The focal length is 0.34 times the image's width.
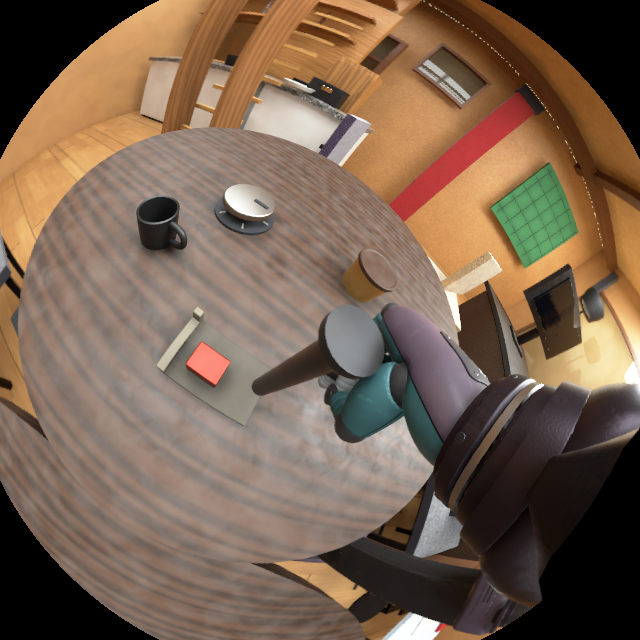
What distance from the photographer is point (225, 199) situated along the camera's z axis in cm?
32.5

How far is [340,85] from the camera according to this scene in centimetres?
103.3

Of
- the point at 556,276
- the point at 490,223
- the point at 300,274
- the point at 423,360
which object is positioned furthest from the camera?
the point at 490,223

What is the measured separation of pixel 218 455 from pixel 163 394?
3.95 inches

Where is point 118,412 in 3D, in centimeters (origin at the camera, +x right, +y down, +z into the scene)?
(-24.0, 11.0, 16.0)

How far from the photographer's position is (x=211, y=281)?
298 mm

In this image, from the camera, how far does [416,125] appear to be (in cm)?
178.5

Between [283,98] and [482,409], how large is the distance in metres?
2.102

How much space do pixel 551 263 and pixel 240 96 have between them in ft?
15.320

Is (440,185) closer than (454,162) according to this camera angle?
No

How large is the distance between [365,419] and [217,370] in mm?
189

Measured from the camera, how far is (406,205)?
253.0 centimetres

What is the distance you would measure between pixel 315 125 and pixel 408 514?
3.053m

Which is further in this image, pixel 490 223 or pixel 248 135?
pixel 490 223

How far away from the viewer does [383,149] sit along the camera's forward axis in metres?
2.221

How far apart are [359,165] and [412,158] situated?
0.774m

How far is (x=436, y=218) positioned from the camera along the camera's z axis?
2674mm

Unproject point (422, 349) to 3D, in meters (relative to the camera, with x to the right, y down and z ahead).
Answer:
(0.046, 0.013, 0.089)

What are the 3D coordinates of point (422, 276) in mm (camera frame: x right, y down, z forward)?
(370, -157, 709)

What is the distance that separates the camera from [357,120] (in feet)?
2.666

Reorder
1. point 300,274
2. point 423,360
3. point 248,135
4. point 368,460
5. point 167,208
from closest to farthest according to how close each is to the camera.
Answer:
point 423,360
point 167,208
point 368,460
point 300,274
point 248,135

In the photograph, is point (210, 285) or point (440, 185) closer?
point (210, 285)

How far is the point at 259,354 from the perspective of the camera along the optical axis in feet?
0.968
